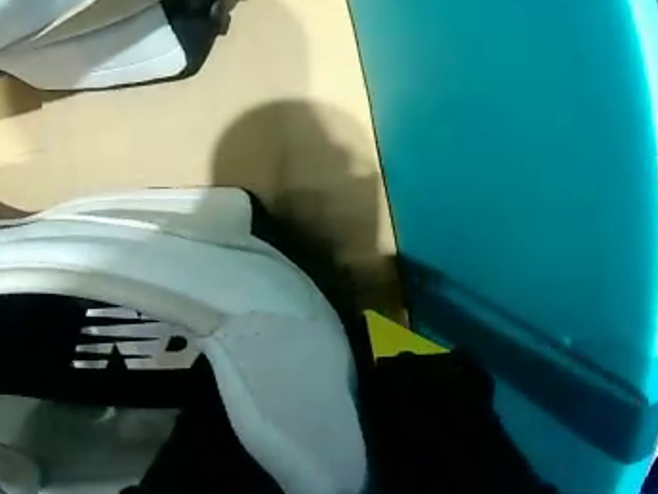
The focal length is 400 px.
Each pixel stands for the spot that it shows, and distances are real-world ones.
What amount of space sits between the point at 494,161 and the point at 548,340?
1.76 inches

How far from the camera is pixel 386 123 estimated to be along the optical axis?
153 millimetres

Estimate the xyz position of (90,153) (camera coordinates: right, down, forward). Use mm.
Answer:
(-103, -36, 149)

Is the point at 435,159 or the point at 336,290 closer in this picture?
the point at 435,159

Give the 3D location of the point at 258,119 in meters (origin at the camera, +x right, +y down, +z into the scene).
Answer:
(-0.029, -0.052, 0.159)

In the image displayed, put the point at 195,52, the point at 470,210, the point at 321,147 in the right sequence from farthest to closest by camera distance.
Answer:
1. the point at 321,147
2. the point at 195,52
3. the point at 470,210

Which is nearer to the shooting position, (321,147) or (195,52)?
(195,52)

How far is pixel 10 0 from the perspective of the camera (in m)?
0.061

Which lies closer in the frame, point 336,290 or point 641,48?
point 641,48

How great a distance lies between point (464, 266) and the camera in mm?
121

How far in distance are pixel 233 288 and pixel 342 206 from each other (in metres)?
0.097

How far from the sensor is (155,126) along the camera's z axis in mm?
152

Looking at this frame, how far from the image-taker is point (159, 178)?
15.7 centimetres

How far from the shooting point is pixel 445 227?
0.418 ft

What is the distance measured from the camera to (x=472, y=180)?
102 mm

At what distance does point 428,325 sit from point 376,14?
0.414 feet

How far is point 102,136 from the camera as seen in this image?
0.148 meters

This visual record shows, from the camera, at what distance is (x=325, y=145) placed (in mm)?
166

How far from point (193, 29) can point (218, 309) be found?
109 millimetres

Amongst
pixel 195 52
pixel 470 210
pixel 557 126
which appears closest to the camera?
pixel 557 126

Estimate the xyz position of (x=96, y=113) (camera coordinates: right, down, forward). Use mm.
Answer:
(-100, -52, 145)

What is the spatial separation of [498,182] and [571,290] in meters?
0.032

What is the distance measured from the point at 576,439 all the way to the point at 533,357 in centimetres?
2.6
